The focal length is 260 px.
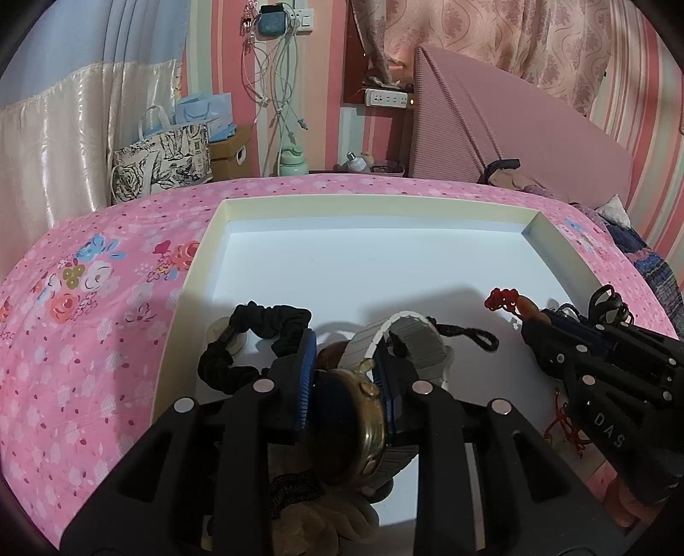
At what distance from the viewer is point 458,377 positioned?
0.439 feet

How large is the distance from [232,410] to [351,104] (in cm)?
94.2

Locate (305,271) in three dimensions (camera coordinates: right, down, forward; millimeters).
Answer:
(-26, 0, 188)

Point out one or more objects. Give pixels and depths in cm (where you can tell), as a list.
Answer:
- beige scrunchie (316, 526)
- red knot (502, 299): 14.1 cm
- white tray (363, 205): 21.5 cm
- gold watch (359, 410): 7.1 cm
- black cord (470, 335)
- black scrunchie (256, 325): 13.7 cm

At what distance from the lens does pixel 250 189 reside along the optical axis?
0.27m

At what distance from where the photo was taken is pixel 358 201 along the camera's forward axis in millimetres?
213

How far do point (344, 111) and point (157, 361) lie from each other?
0.91m

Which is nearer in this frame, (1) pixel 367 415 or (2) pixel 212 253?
(1) pixel 367 415

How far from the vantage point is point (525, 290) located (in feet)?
0.62

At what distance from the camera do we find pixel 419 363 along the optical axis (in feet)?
0.40

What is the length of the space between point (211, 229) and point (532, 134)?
120.5 cm

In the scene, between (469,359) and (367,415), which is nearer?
(367,415)

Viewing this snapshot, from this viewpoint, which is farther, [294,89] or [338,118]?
[338,118]

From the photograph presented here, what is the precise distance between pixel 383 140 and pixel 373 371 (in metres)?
0.96

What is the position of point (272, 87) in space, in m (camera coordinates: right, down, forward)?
(-0.226, -0.608, 0.693)

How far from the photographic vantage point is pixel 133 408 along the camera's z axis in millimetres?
100

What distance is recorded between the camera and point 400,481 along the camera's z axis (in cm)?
9.2

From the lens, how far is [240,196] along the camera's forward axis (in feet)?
0.85
